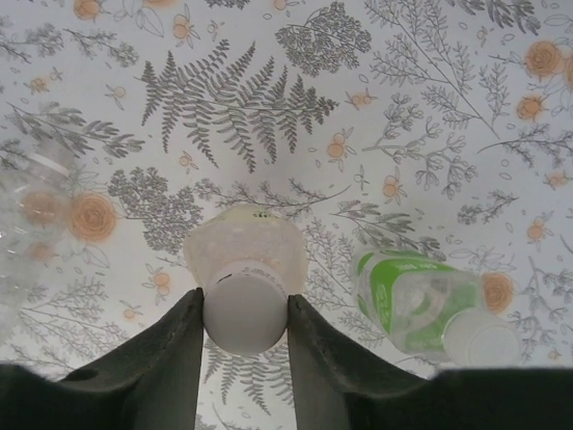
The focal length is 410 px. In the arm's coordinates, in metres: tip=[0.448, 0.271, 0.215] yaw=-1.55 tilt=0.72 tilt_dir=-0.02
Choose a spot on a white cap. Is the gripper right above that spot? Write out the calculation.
White cap: pixel (244, 317)
Spot straight below the gripper: (245, 300)
Error right in the image: about 0.000 m
Error up in the image: about -0.004 m
Image right, in the arm's axes = (cos(yaw), sin(yaw)) = (cos(-1.55), sin(-1.55)) = (0.021, -1.000)
Image up, in the arm's axes = (-sin(yaw), cos(yaw)) = (1.000, 0.021)
Move = error right * image right + error up * image up = 0.000 * (0.021, -1.000) + (-0.004) * (1.000, 0.021) = (-0.004, 0.000) m
New position = tip + move = (0.448, 0.271) + (-0.004, 0.000) = (0.444, 0.271) m
Distance to move = sqrt((-0.004)^2 + 0.000^2) = 0.004 m
Lined up (within 0.02 m)? 0.004 < 0.02, so yes
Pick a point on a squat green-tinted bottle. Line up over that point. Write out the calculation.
Squat green-tinted bottle: pixel (412, 301)
Spot straight below the gripper: (245, 300)
Error right in the image: about 0.105 m
Error up in the image: about -0.029 m
Image right, in the arm's axes = (cos(yaw), sin(yaw)) = (cos(-1.55), sin(-1.55)) = (0.021, -1.000)
Image up, in the arm's axes = (-sin(yaw), cos(yaw)) = (1.000, 0.021)
Move = error right * image right + error up * image up = 0.105 * (0.021, -1.000) + (-0.029) * (1.000, 0.021) = (-0.027, -0.106) m
New position = tip + move = (0.448, 0.271) + (-0.027, -0.106) = (0.421, 0.165) m
Distance to move = sqrt((-0.027)^2 + (-0.106)^2) = 0.109 m
Lined up already (within 0.02 m)? 0.109 >= 0.02, so no
